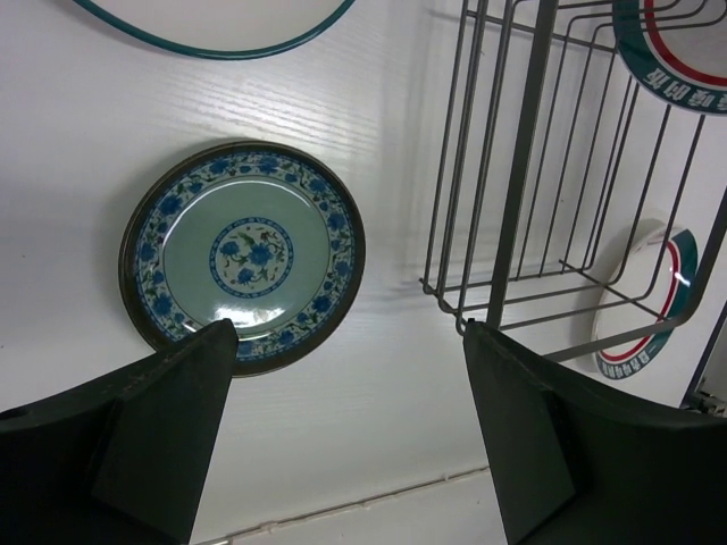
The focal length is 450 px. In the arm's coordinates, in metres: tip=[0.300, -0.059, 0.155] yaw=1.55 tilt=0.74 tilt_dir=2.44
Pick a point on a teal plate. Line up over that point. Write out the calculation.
Teal plate: pixel (245, 235)
Going straight down, the gripper lands at: (233, 237)
Gap right in the picture ≈ 0.007 m
Gap up in the picture ≈ 0.001 m
Picture right, in the arm's axes = (cos(yaw), sin(yaw)) = (cos(1.55), sin(1.55)) = (0.021, 1.000)
Picture up, in the arm's axes = (-sin(yaw), cos(yaw)) = (-1.000, 0.021)
Move = gap right * picture right + gap up * picture up = 0.007 * (0.021, 1.000) + 0.001 * (-1.000, 0.021) = (-0.001, 0.007) m
Target = tip + move = (0.300, -0.059) + (-0.001, 0.007) = (0.299, -0.052) m
Distance to move = sqrt((-0.001)^2 + 0.007^2) = 0.007 m
Lined up already (within 0.02 m)? 0.007 < 0.02, so yes
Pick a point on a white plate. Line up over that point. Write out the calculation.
White plate: pixel (210, 28)
Going straight down, the gripper lands at: (233, 237)
Gap right in the picture ≈ -0.003 m
Gap up in the picture ≈ 0.114 m
Picture right, in the arm's axes = (cos(yaw), sin(yaw)) = (cos(1.55), sin(1.55)) = (0.021, 1.000)
Picture up, in the arm's axes = (-sin(yaw), cos(yaw)) = (-1.000, 0.021)
Move = gap right * picture right + gap up * picture up = -0.003 * (0.021, 1.000) + 0.114 * (-1.000, 0.021) = (-0.114, -0.001) m
Target = tip + move = (0.300, -0.059) + (-0.114, -0.001) = (0.186, -0.060) m
Distance to move = sqrt((-0.114)^2 + (-0.001)^2) = 0.114 m
Lined up already (within 0.02 m)? 0.114 >= 0.02, so no
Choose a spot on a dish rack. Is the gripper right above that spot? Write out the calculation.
Dish rack: pixel (582, 110)
Going straight down, the gripper lands at: (233, 237)
Gap right in the picture ≈ 0.309 m
Gap up in the picture ≈ 0.078 m
Picture right, in the arm's axes = (cos(yaw), sin(yaw)) = (cos(1.55), sin(1.55)) = (0.021, 1.000)
Picture up, in the arm's axes = (-sin(yaw), cos(yaw)) = (-1.000, 0.021)
Move = gap right * picture right + gap up * picture up = 0.309 * (0.021, 1.000) + 0.078 * (-1.000, 0.021) = (-0.072, 0.311) m
Target = tip + move = (0.300, -0.059) + (-0.072, 0.311) = (0.228, 0.252) m
Distance to move = sqrt((-0.072)^2 + 0.311^2) = 0.319 m
Lined up (within 0.02 m)? 0.319 >= 0.02, so no
